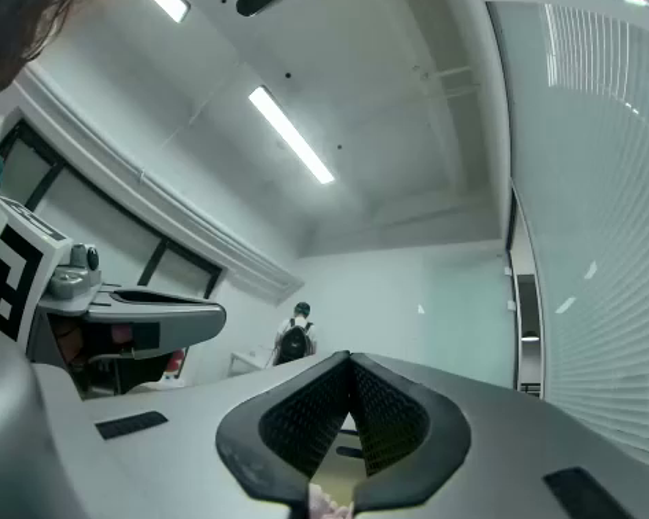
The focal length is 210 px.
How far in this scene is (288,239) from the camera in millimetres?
3607

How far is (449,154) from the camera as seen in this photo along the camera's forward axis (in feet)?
6.43

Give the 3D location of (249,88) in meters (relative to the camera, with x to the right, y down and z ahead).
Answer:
(-0.948, -1.999, 1.971)

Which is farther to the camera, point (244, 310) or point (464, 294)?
point (244, 310)

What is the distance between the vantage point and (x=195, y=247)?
100.87 inches

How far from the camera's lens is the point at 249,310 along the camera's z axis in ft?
10.22

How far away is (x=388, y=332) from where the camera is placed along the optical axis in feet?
6.78

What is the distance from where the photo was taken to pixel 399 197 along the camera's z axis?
294.6cm

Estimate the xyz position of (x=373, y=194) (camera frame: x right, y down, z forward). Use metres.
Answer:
(0.761, -1.019, 3.063)

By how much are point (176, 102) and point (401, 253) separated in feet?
12.04

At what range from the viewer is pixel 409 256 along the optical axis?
2334mm

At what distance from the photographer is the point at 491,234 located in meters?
1.86

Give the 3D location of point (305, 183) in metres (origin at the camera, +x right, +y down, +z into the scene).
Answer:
(-0.318, -1.198, 3.148)

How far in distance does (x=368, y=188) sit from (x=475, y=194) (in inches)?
60.42

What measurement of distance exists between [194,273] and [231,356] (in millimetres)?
1259

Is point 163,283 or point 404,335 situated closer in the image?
point 404,335

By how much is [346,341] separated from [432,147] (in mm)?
2565

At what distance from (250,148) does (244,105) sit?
684 millimetres

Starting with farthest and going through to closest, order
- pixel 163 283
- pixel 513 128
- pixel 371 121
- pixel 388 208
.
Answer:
1. pixel 388 208
2. pixel 163 283
3. pixel 371 121
4. pixel 513 128

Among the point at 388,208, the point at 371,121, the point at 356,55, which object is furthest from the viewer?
the point at 388,208

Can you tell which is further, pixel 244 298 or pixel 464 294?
pixel 244 298

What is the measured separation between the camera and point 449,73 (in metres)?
1.06

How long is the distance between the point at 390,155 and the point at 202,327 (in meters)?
2.80
